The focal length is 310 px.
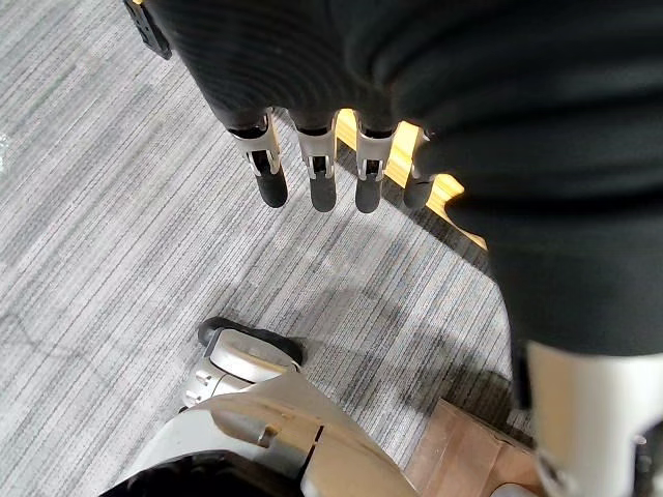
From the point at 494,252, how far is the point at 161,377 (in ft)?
1.919

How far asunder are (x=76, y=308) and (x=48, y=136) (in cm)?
29.4

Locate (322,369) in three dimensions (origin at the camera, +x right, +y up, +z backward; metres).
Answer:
(-0.031, -0.194, -0.541)

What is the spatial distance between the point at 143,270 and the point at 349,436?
0.501 metres

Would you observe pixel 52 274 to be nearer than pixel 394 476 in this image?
No

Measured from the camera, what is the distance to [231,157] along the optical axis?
21.92 inches

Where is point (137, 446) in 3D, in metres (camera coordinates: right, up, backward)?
(-0.324, -0.302, -0.494)

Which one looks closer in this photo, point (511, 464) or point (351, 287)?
point (511, 464)

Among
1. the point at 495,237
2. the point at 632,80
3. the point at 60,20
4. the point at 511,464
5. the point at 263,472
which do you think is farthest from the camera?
the point at 60,20

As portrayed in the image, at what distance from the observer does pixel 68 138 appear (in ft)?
1.710

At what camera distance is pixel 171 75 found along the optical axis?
0.558 m

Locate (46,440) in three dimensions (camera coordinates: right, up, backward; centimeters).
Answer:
(-45.9, -28.5, -47.5)

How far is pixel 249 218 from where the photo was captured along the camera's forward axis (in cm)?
55.0

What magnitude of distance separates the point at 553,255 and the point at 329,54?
0.190 ft

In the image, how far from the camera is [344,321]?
1.819 feet

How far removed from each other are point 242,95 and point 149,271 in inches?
20.85

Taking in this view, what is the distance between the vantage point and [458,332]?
588 mm

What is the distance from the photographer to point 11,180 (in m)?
0.501

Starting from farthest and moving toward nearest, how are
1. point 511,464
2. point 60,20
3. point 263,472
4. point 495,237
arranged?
point 60,20
point 511,464
point 263,472
point 495,237

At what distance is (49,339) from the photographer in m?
0.489

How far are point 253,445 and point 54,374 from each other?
555 mm

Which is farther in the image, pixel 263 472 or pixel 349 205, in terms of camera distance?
pixel 349 205

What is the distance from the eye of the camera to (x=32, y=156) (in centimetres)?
51.0
